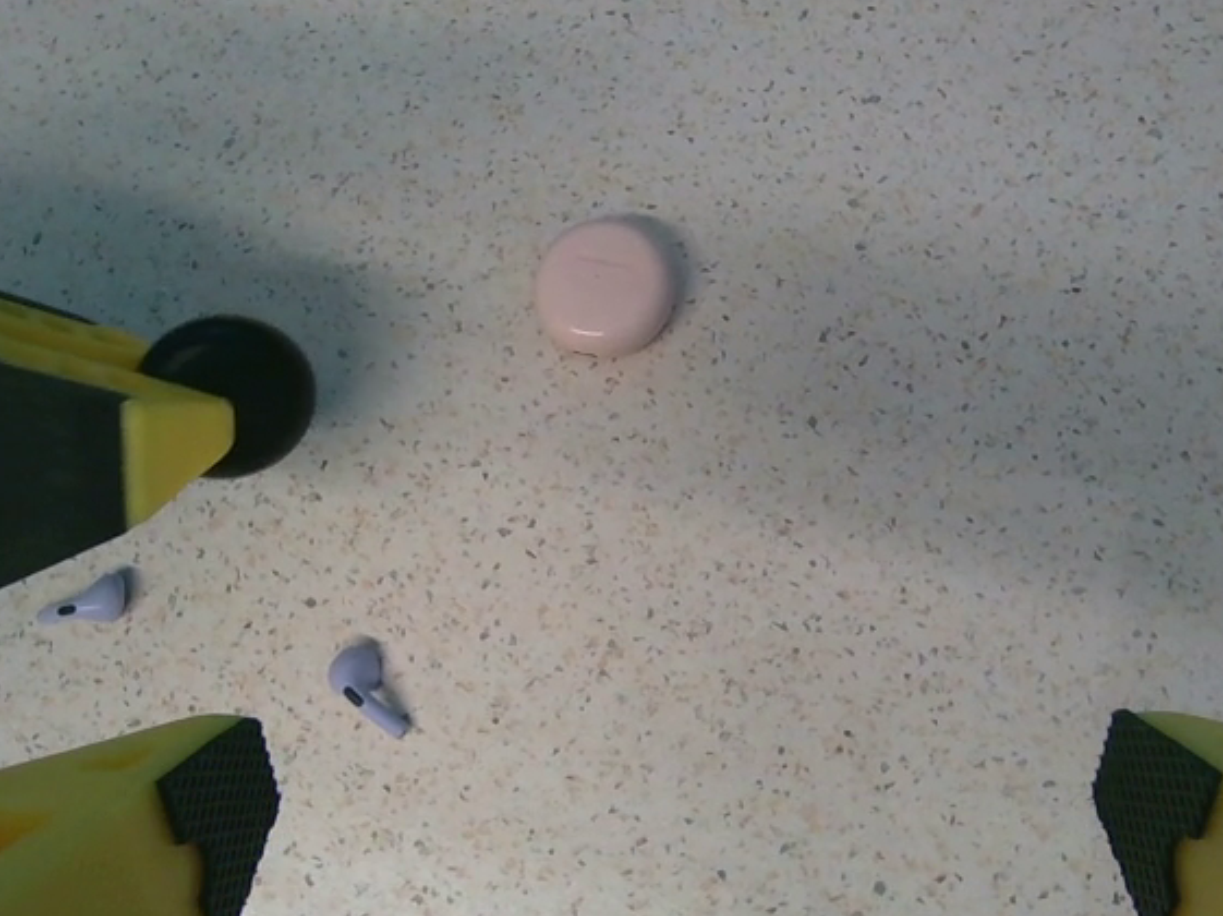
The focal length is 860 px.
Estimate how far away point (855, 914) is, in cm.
24.9
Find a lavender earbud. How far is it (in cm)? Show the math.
Position in the image: (367, 688)
Endpoints: (348, 647), (379, 726)
Size in pixels = sqrt((379 - 348)^2 + (726 - 647)^2) = 85 px
Physical size ≈ 2.7 cm
Depth = focal length * physical size / size in pixels = 860 * 2.7 / 85 = 27.3 cm
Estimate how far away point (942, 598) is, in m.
0.270
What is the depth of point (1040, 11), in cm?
32.2
